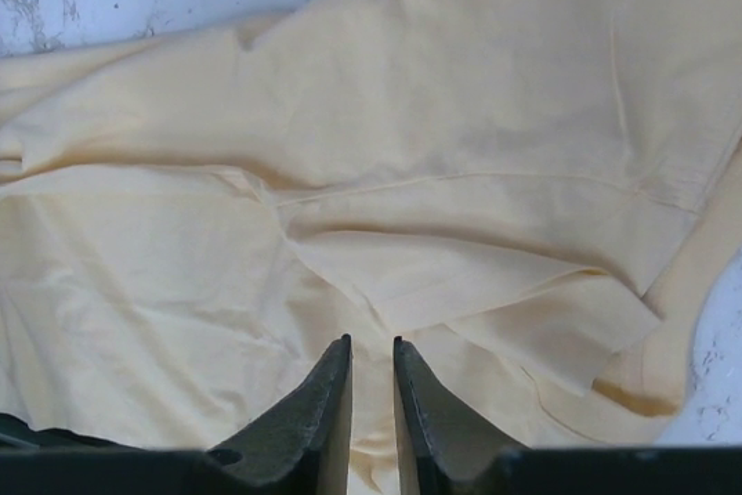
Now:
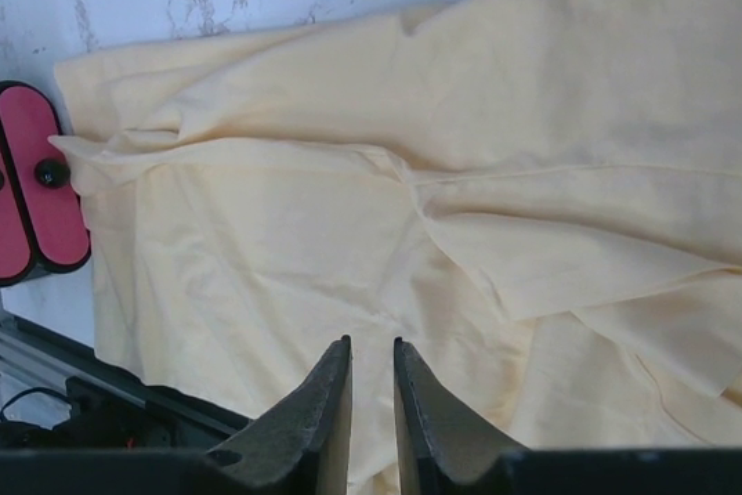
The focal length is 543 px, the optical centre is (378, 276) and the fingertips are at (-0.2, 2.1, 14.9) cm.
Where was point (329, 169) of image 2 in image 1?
[189, 193]
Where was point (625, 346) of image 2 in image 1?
[499, 352]
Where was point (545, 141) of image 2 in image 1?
[400, 153]
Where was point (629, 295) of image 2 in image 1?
[498, 303]
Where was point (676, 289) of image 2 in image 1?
[541, 294]
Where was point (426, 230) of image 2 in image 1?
[293, 251]
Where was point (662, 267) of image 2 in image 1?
[525, 273]
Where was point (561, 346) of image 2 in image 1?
[440, 356]
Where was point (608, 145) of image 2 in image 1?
[461, 155]
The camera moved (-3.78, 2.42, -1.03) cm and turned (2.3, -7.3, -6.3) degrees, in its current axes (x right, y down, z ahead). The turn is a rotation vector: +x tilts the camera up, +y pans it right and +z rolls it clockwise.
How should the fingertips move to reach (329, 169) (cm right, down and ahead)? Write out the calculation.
Same point in image 1: (189, 193)
Lens distortion: small
With the camera's turn undone = (189, 193) rotated by (-2.3, 7.3, 6.3) degrees = (273, 202)
Shift in x = 273 - 329 = -56 px
Pixels from centre = 273 - 378 = -105 px
Depth = (focal length * move right - pixels from centre * move ahead) / shift = (543 * (-3.78) - (-105) * (-1.03)) / (-56) = (-2052.54 - 108.15) / (-56) = -2160.69 / (-56) = 38.6 cm
Right of the camera = (x - centre x) * depth / focal length = (329 - 378) * 38.6 / 543 = -3.5 cm
Down from the camera = (y - centre y) * depth / focal length = (169 - 276) * 38.6 / 543 = -7.6 cm
From the fingertips = (right, down, depth) - fingertips = (-3.5, -7.6, 38.6) - (-0.2, 2.1, 14.9) = (-3.3, -9.7, 23.7) cm
If I closed now, would that point be between the fingertips? no
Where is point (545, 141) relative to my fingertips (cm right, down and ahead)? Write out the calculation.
Same point in image 1: (400, 153)
Lens distortion: small
With the camera's turn undone = (400, 153) rotated by (-2.3, 7.3, 6.3) degrees = (482, 181)
Shift in x = 482 - 545 = -63 px
Pixels from centre = 482 - 378 = 104 px
Depth = (focal length * move right - pixels from centre * move ahead) / shift = (543 * (-3.78) - 104 * (-1.03)) / (-63) = (-2052.54 - (-107.12)) / (-63) = -1945.42 / (-63) = 30.9 cm
Right of the camera = (x - centre x) * depth / focal length = (545 - 378) * 30.9 / 543 = 9.5 cm
Down from the camera = (y - centre y) * depth / focal length = (141 - 276) * 30.9 / 543 = -7.7 cm
From the fingertips = (right, down, depth) - fingertips = (9.5, -7.7, 30.9) - (-0.2, 2.1, 14.9) = (9.7, -9.8, 16.0) cm
If I closed now, would that point be between the fingertips? no
